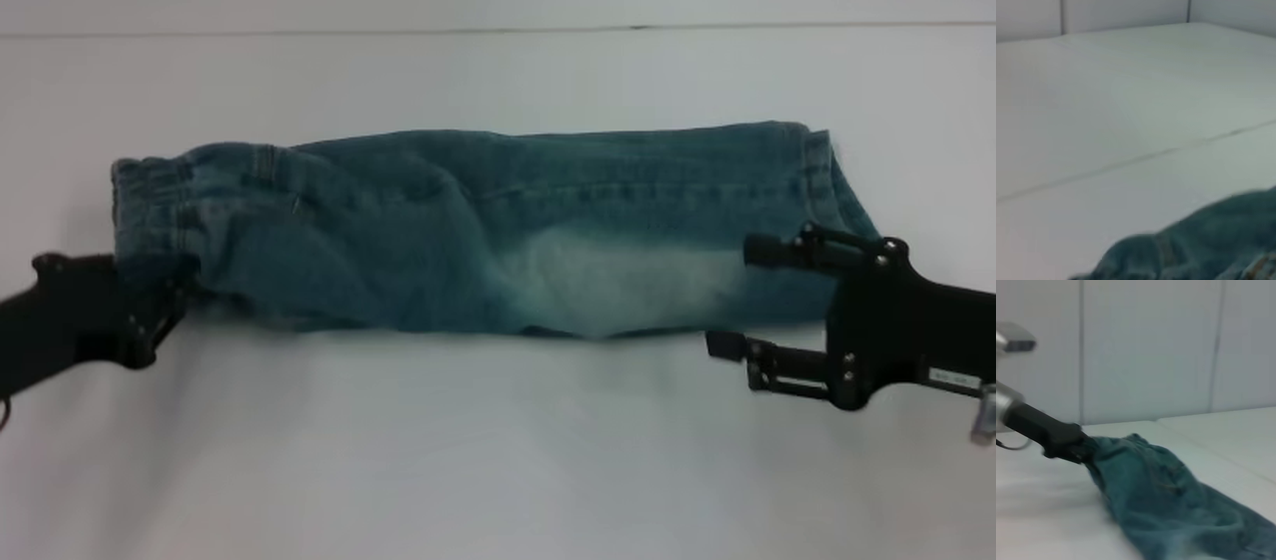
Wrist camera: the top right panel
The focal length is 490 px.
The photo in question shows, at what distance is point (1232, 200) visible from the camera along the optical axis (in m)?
0.39

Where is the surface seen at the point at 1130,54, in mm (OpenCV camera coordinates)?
(-10, -162, 933)

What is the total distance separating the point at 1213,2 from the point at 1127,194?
0.91 meters

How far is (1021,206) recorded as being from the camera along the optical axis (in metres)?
0.41

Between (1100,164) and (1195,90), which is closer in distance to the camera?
(1100,164)

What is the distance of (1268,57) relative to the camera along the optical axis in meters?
0.95

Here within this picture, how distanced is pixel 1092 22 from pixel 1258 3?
387 mm

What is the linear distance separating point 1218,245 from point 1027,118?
1.092 feet

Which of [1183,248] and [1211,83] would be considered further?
[1211,83]

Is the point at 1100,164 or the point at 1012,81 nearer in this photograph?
the point at 1100,164

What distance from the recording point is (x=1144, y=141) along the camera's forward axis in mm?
549

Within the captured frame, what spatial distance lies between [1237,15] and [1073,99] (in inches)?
25.98

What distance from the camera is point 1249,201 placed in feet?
1.28

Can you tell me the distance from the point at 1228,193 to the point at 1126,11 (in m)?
0.79

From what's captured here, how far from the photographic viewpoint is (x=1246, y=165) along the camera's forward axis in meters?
0.50

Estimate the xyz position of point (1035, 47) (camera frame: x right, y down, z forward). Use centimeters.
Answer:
(-19.4, -17.9, 95.8)

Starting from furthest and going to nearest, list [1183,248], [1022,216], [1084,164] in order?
[1084,164]
[1022,216]
[1183,248]

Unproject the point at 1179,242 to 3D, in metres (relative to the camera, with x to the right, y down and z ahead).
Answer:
(0.030, 0.070, 0.337)

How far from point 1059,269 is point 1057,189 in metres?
0.11

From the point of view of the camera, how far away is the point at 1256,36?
1.14 meters

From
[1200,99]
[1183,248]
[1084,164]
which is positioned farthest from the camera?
[1200,99]

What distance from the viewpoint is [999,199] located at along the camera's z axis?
42.3 cm

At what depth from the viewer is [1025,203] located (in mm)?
418
